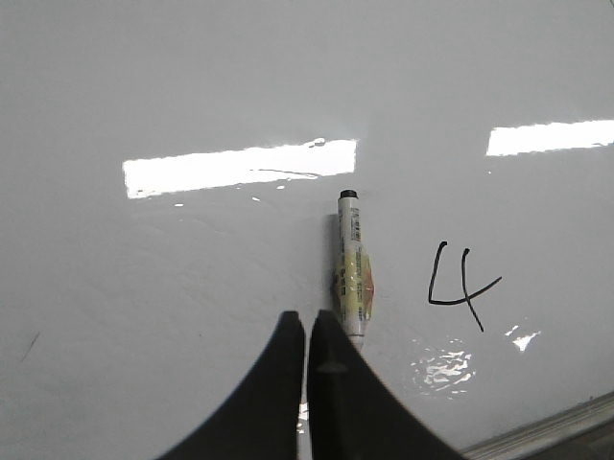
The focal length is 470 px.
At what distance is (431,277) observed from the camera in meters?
0.352

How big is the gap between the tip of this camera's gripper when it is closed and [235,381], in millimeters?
197

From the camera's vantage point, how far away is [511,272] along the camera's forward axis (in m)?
0.375

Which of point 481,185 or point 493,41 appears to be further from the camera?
point 493,41

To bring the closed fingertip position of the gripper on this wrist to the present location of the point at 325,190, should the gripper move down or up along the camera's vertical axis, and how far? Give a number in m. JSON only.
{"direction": "up", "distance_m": 0.049}

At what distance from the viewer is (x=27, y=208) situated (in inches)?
11.46

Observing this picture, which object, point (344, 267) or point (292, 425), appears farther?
point (344, 267)

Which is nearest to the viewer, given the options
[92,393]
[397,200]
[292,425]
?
[292,425]

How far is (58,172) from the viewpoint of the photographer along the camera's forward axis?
0.997 ft

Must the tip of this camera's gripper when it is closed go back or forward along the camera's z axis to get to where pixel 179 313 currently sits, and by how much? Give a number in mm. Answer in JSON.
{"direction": "forward", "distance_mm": 178}

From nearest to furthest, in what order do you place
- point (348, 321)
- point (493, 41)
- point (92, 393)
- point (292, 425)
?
point (292, 425), point (92, 393), point (348, 321), point (493, 41)

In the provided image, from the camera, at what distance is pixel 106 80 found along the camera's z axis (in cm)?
33.2

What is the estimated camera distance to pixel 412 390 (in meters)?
0.315

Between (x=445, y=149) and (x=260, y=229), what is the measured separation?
0.572 ft

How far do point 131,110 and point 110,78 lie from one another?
2.8 cm

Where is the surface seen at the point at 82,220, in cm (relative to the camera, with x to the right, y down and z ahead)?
(-14.1, 0.6, 29.8)

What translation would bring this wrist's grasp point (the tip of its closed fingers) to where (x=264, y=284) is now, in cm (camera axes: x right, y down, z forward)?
(-2.9, 1.6, 20.2)

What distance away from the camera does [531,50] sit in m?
0.476

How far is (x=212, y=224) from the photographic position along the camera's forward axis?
1.057 ft

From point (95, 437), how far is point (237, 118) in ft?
0.727

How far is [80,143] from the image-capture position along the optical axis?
31.4cm

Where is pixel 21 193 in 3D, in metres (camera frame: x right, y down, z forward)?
(-0.175, -0.011, 0.293)

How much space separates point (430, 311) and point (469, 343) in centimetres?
3.5

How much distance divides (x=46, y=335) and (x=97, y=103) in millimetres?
154

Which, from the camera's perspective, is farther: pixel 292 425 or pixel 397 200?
pixel 397 200

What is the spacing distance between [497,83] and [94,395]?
16.18 inches

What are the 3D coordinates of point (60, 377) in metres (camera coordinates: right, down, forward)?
(-0.137, 0.093, 0.266)
